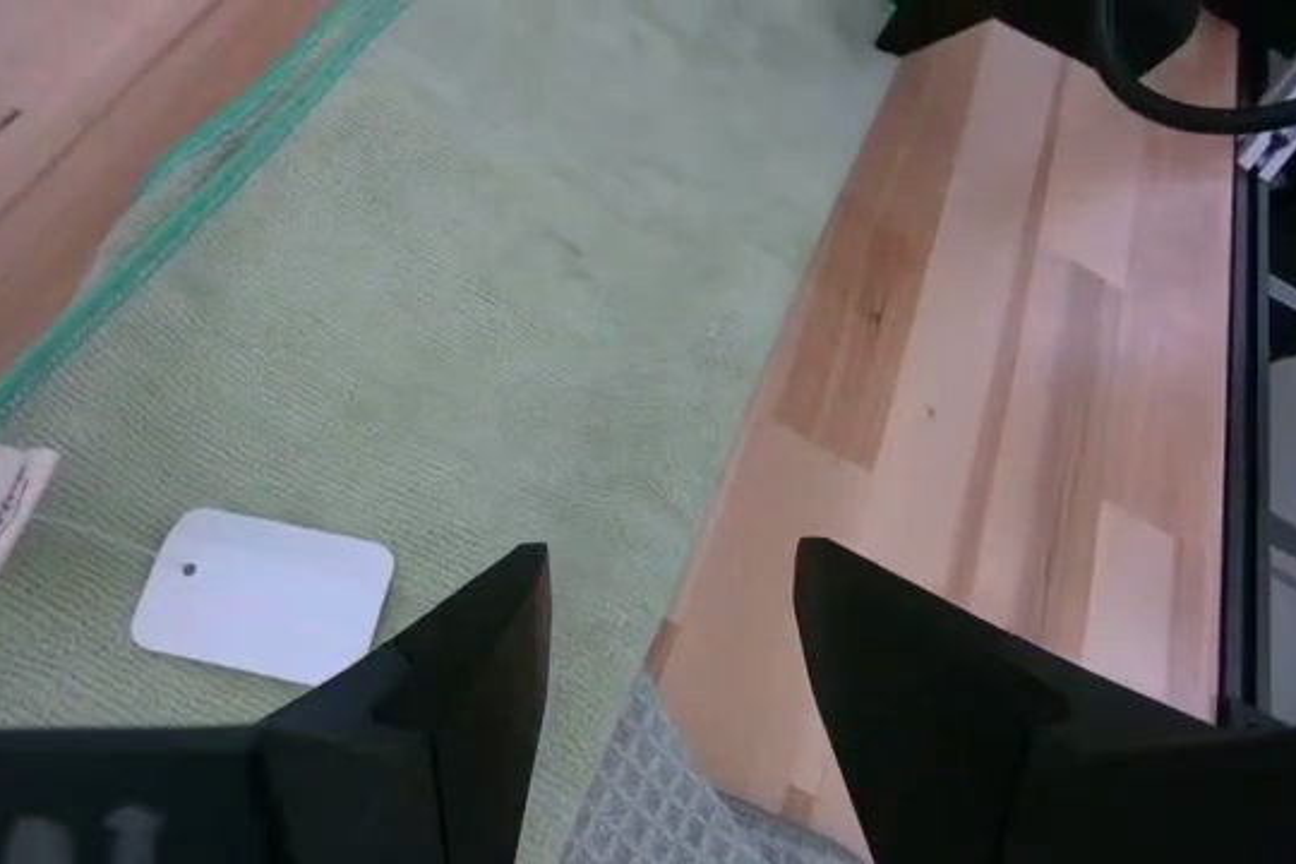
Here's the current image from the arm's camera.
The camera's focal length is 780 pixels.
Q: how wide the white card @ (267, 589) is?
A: approximately 0.035 m
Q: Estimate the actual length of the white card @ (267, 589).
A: approximately 0.053 m
